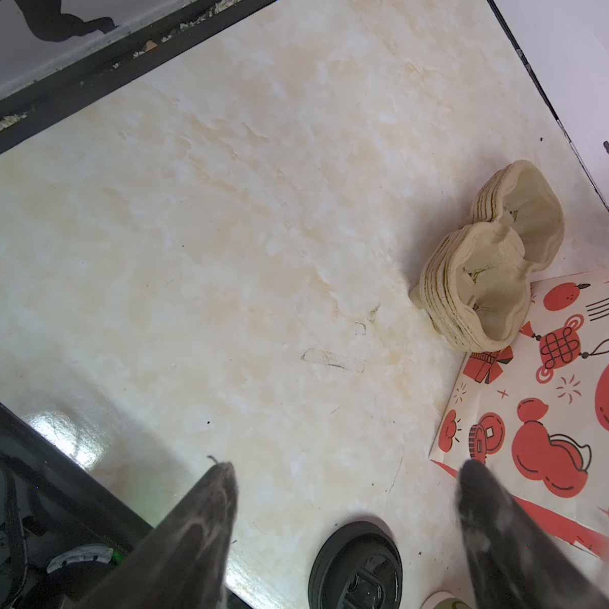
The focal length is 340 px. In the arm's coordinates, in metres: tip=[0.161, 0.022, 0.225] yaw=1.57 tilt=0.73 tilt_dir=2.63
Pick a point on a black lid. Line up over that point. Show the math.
Black lid: at (357, 569)
Where the gripper would land: (236, 393)
Gap right in the picture: about 0.100 m
Gap up in the picture: about -0.138 m
Picture right, in the arm's axes = (cos(yaw), sin(yaw)) = (cos(1.57), sin(1.57)) = (0.001, 1.000)
Picture up, in the arm's axes = (-sin(yaw), cos(yaw)) = (-1.000, 0.001)
Move = gap right * picture right + gap up * picture up = 0.100 * (0.001, 1.000) + (-0.138) * (-1.000, 0.001) = (0.138, 0.100) m
Goal = tip + move = (0.161, 0.022) + (0.138, 0.100) = (0.299, 0.122) m
Distance to move = sqrt(0.138^2 + 0.100^2) = 0.170 m
Lined up before the move (within 0.02 m)? 0.170 >= 0.02, so no
